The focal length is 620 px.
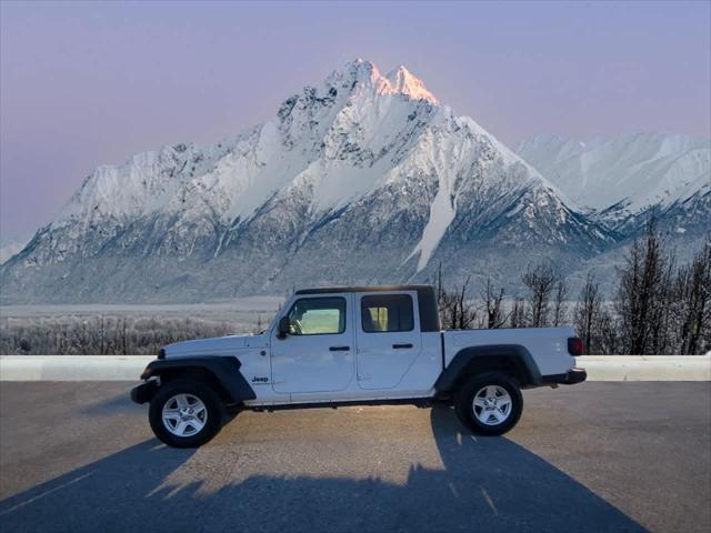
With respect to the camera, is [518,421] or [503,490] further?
[518,421]

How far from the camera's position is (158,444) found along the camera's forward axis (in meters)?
7.04

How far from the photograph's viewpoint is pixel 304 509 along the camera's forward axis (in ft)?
16.5

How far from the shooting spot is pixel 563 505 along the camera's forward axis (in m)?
5.05

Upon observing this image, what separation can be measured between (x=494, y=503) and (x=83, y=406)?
6381 mm

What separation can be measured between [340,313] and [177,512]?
2.90 meters

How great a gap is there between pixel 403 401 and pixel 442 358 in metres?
0.67

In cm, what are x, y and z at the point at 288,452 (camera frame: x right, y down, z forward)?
(-70, 194, 651)

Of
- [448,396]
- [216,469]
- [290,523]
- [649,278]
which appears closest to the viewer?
[290,523]

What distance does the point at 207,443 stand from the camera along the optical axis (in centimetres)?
696

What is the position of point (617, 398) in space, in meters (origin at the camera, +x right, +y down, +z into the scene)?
(3.85, 1.94, 9.19)

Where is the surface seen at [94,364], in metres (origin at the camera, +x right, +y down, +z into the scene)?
(-4.63, 1.75, 11.09)

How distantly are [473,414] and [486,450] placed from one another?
0.61m

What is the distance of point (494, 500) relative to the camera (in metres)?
5.17

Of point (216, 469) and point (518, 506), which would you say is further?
point (216, 469)

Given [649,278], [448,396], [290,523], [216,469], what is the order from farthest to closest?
[649,278], [448,396], [216,469], [290,523]

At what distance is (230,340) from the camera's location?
7141 mm

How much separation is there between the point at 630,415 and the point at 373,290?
3812 mm

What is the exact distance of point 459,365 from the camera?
7094mm

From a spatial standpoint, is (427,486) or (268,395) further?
(268,395)

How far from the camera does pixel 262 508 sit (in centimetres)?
507

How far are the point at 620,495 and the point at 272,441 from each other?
3573 millimetres

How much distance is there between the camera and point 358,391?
7.08 m
